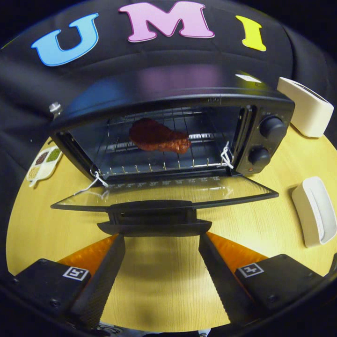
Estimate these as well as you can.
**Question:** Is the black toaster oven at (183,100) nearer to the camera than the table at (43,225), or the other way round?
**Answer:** the black toaster oven

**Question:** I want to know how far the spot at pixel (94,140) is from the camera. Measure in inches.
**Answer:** 9.7 in

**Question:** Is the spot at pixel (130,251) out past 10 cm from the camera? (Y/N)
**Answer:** Y

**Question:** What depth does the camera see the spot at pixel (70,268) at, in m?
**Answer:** 0.059 m

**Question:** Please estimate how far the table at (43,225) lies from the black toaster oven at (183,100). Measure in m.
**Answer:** 0.395 m

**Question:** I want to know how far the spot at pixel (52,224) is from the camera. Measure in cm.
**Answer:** 24.6 cm

